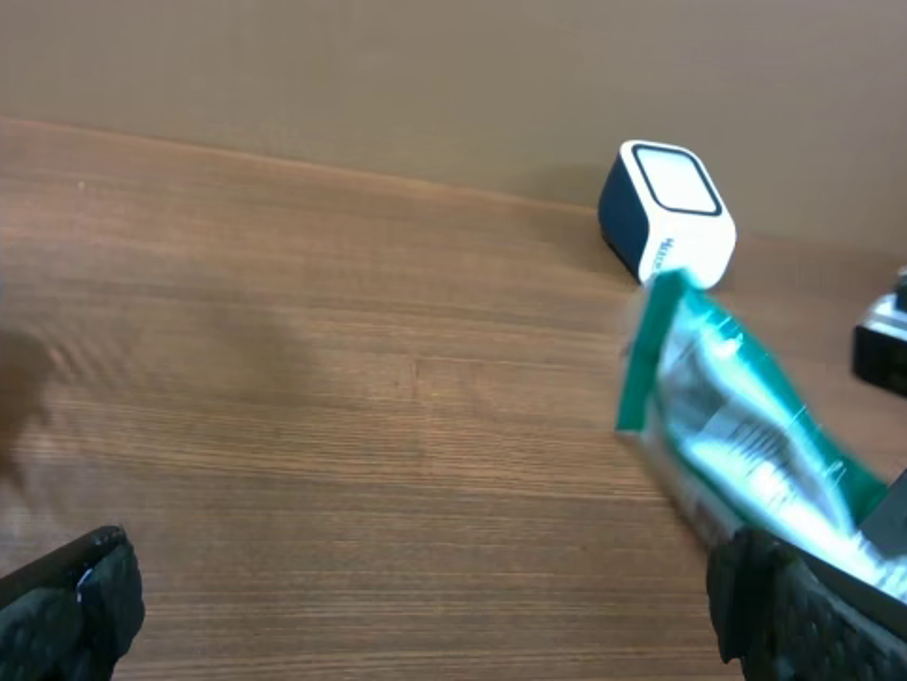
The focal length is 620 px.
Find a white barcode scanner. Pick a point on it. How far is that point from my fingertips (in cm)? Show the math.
Where the fingertips would meet: pixel (429, 560), depth ~ 9.5 cm
White barcode scanner: pixel (662, 210), depth ~ 50.9 cm
Ahead = object depth - fingertip depth = 50.9 - 9.5 = 41.4 cm
Right of the fingertips ~ 19.0 cm
Down from the fingertips ~ -14.3 cm
Distance = sqrt(ahead**2 + right**2 + down**2) = sqrt(41.4**2 + 19.0**2 + (-14.3)**2) = 47.7 cm
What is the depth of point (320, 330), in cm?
39.3
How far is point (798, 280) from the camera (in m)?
0.615
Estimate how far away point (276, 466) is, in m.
0.302
